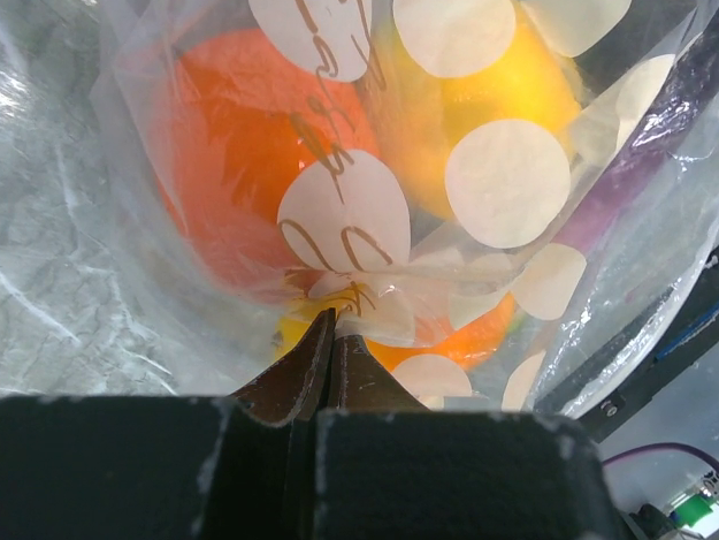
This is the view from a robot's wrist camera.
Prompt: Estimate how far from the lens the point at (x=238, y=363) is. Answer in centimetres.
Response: 21.0 centimetres or so.

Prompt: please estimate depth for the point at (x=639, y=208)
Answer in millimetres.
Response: 261 millimetres, roughly.

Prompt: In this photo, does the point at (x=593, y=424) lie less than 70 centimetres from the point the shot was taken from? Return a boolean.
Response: true

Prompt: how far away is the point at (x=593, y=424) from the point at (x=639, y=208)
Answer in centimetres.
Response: My estimate is 21.0 centimetres.

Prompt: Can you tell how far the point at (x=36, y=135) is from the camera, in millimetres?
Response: It's about 138 millimetres away.

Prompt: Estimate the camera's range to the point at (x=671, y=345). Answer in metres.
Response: Around 0.367 metres.

